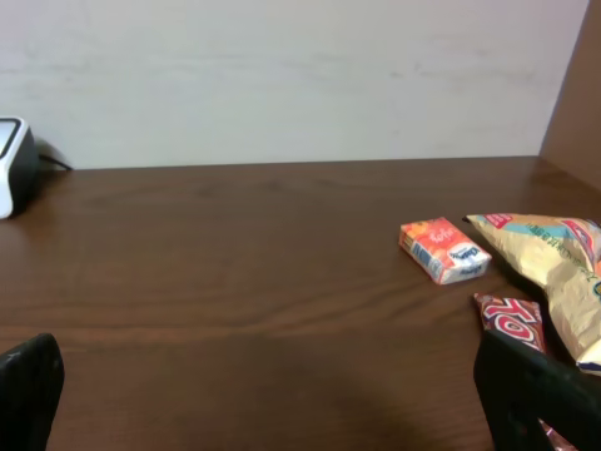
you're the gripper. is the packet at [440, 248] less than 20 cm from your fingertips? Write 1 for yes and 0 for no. 0
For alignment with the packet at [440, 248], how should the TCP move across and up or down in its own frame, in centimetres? right: 17.2 cm / down: 11.6 cm
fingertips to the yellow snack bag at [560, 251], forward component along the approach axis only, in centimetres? 23.8 cm
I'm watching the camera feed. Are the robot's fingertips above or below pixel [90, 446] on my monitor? above
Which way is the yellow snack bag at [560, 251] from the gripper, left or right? right
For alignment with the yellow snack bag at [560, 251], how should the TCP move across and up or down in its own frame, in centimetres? right: 25.7 cm / down: 9.6 cm
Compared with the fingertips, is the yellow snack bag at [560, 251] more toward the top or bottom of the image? top
